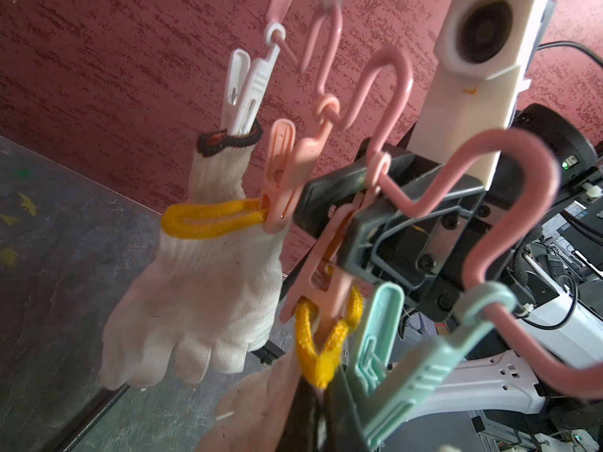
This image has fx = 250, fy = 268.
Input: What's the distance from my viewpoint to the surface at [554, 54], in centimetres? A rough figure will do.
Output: 38 cm
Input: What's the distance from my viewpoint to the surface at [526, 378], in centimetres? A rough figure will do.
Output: 32 cm
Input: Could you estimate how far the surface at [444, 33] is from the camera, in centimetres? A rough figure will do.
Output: 12 cm
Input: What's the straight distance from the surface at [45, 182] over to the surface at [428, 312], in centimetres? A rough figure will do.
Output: 62 cm
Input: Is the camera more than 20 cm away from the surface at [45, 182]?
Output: Yes
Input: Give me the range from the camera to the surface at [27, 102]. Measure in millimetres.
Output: 498 mm
